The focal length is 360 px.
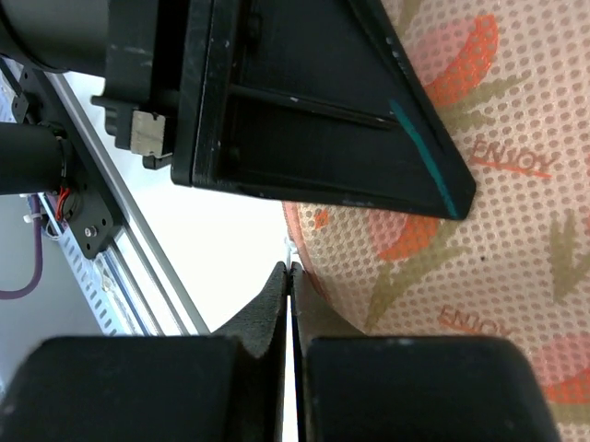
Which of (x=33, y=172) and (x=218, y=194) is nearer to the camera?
(x=218, y=194)

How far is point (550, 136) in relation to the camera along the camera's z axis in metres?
0.112

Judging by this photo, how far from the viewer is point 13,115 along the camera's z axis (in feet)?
1.264

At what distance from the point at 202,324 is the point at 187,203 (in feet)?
0.310

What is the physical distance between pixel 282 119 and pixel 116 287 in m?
0.306

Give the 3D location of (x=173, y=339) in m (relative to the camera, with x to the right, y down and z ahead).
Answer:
(-0.012, 0.011, 0.035)

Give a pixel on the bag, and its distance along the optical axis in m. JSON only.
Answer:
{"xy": [499, 230], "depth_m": 0.119}

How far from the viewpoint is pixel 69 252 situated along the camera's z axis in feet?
1.237

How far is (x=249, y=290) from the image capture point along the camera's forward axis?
247 mm

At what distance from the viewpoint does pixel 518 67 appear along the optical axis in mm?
112

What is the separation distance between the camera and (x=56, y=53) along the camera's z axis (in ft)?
0.329

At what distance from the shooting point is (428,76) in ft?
0.403

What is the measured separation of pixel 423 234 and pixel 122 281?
0.293 m

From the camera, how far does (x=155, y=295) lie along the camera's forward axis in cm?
30.4

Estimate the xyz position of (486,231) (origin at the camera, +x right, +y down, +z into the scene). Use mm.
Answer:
(64, 3, 119)

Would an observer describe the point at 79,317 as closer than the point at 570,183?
No

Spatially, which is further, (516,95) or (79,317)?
(79,317)

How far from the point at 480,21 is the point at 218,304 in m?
0.228
